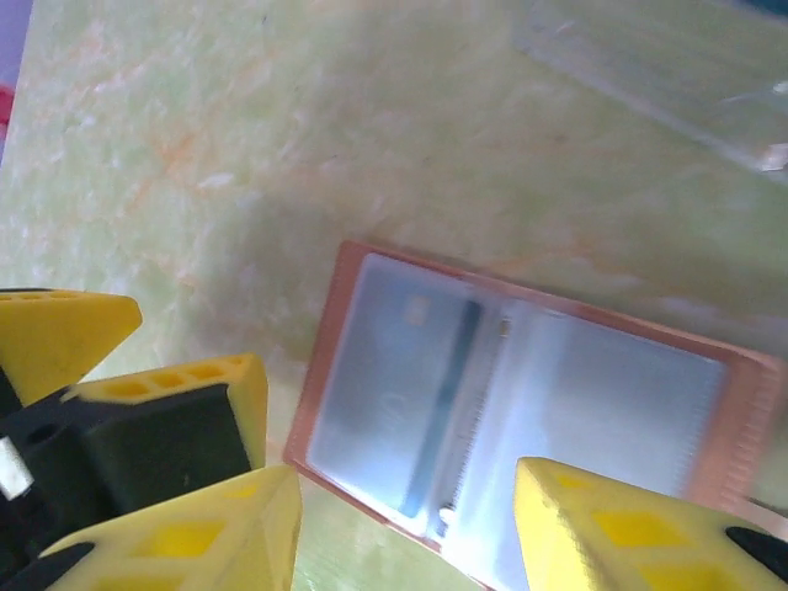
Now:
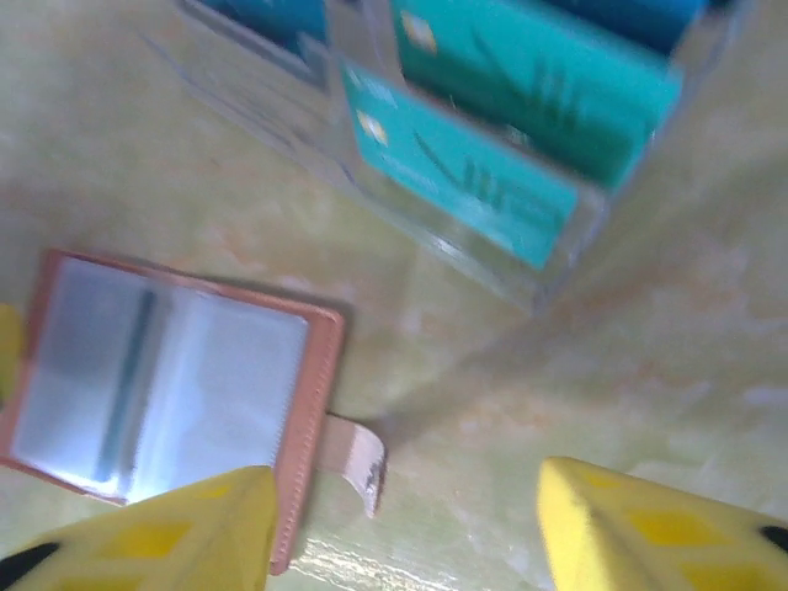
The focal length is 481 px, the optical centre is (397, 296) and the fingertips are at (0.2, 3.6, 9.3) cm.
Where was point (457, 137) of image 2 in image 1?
out of view
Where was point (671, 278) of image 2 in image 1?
out of view
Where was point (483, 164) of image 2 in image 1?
out of view
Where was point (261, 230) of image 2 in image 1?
[631, 231]
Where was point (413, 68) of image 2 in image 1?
out of view
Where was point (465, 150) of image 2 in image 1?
out of view
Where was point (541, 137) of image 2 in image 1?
out of view
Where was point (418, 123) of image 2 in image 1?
out of view
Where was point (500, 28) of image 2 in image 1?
out of view
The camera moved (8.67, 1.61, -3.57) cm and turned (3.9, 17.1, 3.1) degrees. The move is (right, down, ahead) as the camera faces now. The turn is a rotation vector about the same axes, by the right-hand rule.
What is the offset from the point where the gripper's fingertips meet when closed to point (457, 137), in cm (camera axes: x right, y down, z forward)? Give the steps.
Same point in image 1: out of view, so can't triangulate
Estimated depth: about 14.0 cm
Right of the camera = (x - centre x) * depth / focal length = (457 - 397) * 14.0 / 481 = 1.7 cm
Down from the camera = (y - centre y) * depth / focal length = (137 - 296) * 14.0 / 481 = -4.6 cm
Offset = (right, down, depth) - fingertips = (1.7, -4.6, 14.0) - (0.2, 3.6, 9.3) = (1.5, -8.2, 4.7) cm
Is that point where the fingertips would close? no
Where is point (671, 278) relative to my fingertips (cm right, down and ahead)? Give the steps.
Same point in image 1: out of view, so can't triangulate
Estimated depth: about 16.9 cm
Right of the camera = (x - centre x) * depth / focal length = (671 - 397) * 16.9 / 481 = 9.6 cm
Down from the camera = (y - centre y) * depth / focal length = (278 - 296) * 16.9 / 481 = -0.6 cm
Offset = (right, down, depth) - fingertips = (9.6, -0.6, 16.9) - (0.2, 3.6, 9.3) = (9.4, -4.2, 7.6) cm
Is that point where the fingertips would close? no
